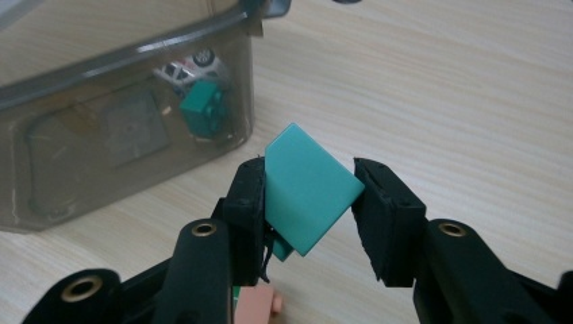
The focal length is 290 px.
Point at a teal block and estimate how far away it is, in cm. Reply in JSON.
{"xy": [307, 188], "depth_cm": 9.0}
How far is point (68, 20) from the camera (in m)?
0.330
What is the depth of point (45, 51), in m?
0.306
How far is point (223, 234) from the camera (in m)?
0.066
